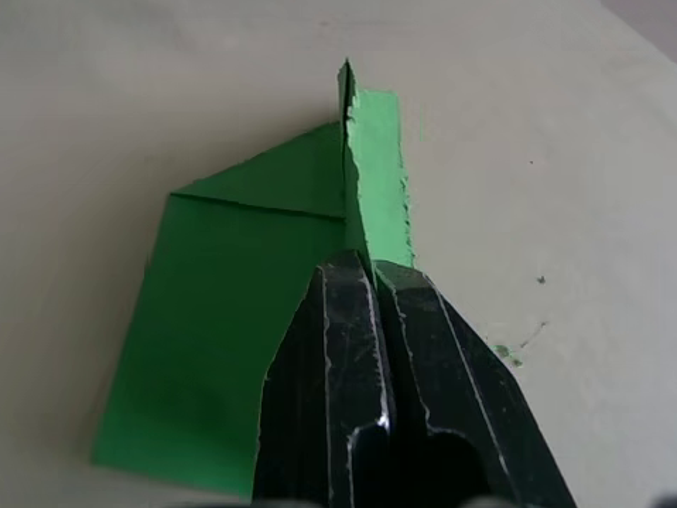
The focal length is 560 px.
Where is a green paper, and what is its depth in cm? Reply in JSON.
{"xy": [246, 234], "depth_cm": 15.2}
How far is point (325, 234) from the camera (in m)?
0.153
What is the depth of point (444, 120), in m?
0.204
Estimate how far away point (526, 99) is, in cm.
22.7
